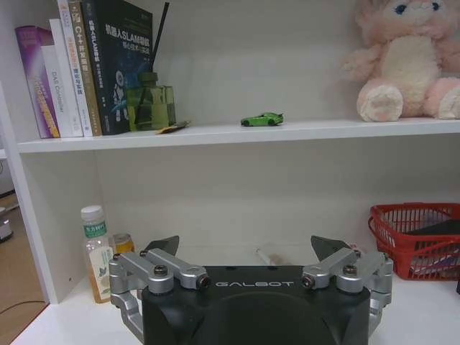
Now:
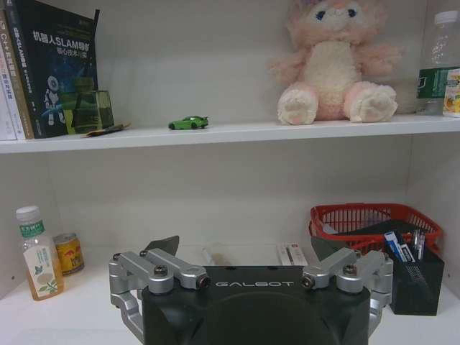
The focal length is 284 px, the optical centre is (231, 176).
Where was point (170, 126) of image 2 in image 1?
[243, 122]
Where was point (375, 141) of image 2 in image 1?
[438, 140]
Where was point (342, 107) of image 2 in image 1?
[423, 104]
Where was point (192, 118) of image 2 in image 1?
[266, 114]
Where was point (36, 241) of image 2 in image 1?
[99, 242]
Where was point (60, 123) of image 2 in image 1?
[125, 120]
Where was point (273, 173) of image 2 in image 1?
[331, 172]
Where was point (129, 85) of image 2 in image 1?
[185, 82]
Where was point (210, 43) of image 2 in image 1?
[273, 39]
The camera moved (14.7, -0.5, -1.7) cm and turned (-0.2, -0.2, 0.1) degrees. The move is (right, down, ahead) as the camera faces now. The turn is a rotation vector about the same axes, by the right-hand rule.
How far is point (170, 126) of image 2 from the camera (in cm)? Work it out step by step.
Match in image 1: (243, 122)
Lens distortion: small
Without the rotation = (243, 122) rotated by (0.2, 0.2, -0.1) degrees = (244, 121)
Shift in x = 244 - 170 = 74 px
Pixels from centre = 244 - 231 = 13 px
Depth = (focal length * move right - pixels from centre * move ahead) / shift = (284 * 14.7 - 13 * (-1.7)) / 74 = (4174.8 - (-22.1)) / 74 = 4196.9 / 74 = 56.7 cm
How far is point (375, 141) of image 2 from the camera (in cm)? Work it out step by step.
Match in image 1: (438, 140)
Lens distortion: small
Without the rotation = (438, 140) rotated by (0.2, 0.2, -0.1) degrees = (440, 139)
Shift in x = 440 - 375 = 65 px
Pixels from centre = 440 - 231 = 209 px
Depth = (focal length * move right - pixels from centre * move ahead) / shift = (284 * 14.7 - 209 * (-1.7)) / 65 = (4174.8 - (-355.3)) / 65 = 4530.1 / 65 = 69.7 cm
